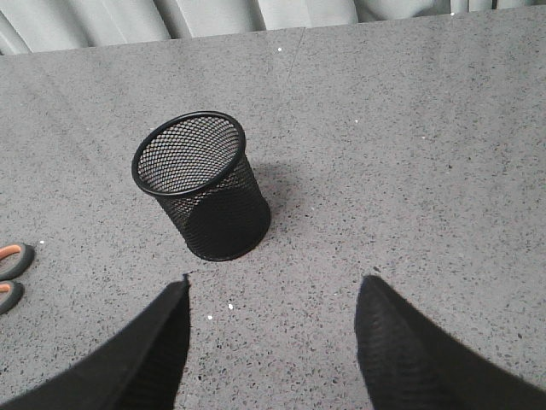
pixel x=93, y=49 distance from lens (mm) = 674
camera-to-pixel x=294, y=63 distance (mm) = 526
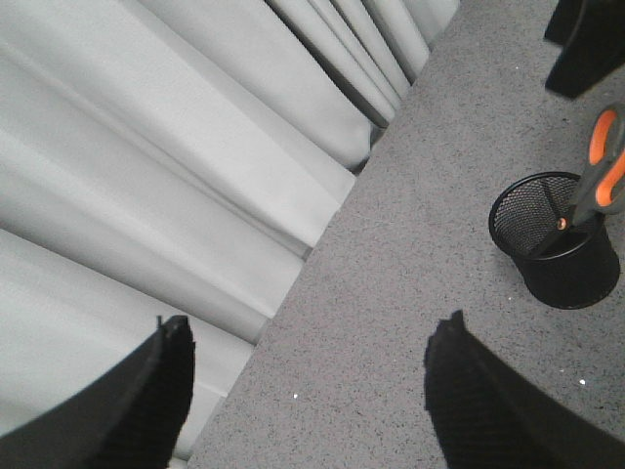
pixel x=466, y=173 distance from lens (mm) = 599
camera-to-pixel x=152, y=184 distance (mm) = 500
